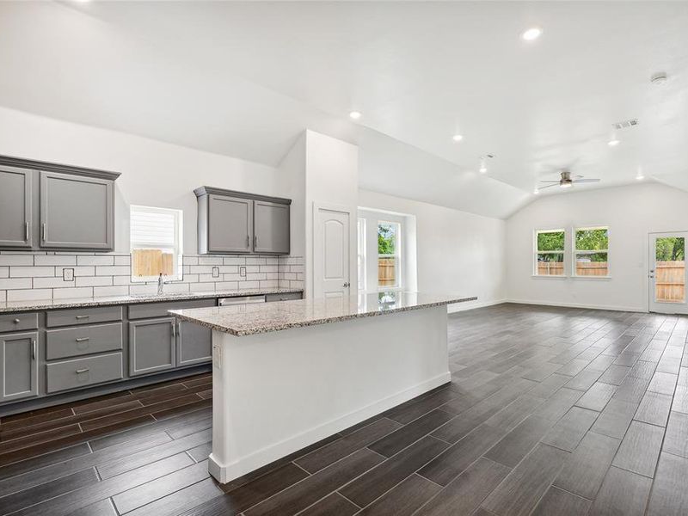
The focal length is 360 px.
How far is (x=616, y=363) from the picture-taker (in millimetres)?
4349

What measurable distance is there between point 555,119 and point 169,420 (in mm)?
5296

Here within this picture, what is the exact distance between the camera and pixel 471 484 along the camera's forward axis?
2.04m

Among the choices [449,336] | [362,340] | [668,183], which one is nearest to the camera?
[362,340]

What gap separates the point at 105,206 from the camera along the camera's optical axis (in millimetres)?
3717

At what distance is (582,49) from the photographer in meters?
2.99

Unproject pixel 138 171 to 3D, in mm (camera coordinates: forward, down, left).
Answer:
(4194, -987, 2336)

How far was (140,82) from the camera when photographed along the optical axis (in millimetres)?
3647

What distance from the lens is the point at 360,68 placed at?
3.36m

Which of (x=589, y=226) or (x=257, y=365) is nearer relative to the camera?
(x=257, y=365)

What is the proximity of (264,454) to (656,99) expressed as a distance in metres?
5.13

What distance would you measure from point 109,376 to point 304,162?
3247mm

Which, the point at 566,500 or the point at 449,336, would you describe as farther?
the point at 449,336

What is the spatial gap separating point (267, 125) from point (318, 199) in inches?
44.5

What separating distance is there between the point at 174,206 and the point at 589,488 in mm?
4640

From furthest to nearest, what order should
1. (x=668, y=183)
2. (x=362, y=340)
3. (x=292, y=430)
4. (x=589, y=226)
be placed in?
1. (x=589, y=226)
2. (x=668, y=183)
3. (x=362, y=340)
4. (x=292, y=430)

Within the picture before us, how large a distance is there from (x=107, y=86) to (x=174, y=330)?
8.22 feet

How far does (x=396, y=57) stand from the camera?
3170 millimetres

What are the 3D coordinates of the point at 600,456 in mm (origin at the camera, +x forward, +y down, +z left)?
(2298, 1275, -1654)

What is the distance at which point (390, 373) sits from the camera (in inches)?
123

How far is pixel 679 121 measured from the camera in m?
4.50

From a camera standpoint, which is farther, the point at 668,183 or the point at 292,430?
the point at 668,183

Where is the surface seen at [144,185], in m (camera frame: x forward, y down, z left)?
(4.24, -0.84, 2.29)
